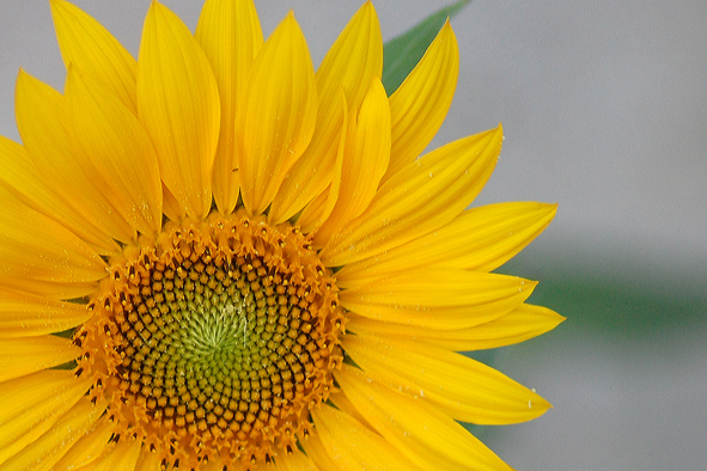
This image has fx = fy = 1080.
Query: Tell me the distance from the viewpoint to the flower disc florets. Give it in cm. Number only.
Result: 21.6
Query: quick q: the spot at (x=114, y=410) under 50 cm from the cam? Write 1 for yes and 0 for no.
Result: 1
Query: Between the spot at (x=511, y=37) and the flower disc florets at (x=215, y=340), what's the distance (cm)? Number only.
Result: 18.4
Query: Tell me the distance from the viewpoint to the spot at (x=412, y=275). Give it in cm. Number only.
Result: 20.0
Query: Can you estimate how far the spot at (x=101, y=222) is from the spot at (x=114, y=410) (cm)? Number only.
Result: 3.8
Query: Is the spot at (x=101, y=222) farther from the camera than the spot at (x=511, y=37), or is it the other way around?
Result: spot at (x=511, y=37)
